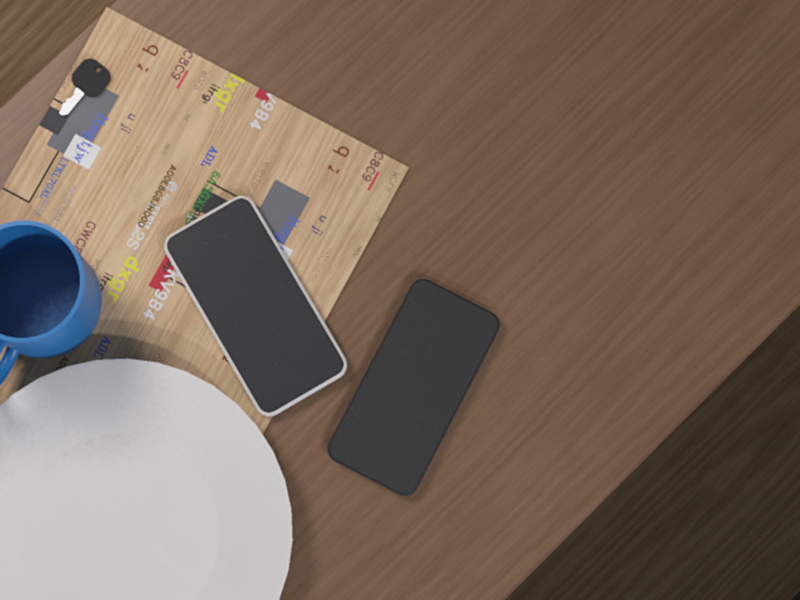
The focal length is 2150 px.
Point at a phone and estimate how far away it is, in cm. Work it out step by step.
Position in the image: (413, 387)
Edge pixels: (367, 477), (460, 297)
Apparent size = sqrt((460 - 367)^2 + (477 - 297)^2) = 203 px
Real size ≈ 14.7 cm
Distance from the camera = focal length * real size / apparent size = 2150 * 14.7 / 203 = 155.7 cm
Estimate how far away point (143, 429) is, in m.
1.544
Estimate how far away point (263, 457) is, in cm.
152.8
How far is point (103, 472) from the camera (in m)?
1.541
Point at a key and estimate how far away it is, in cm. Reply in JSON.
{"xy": [87, 82], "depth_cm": 158.0}
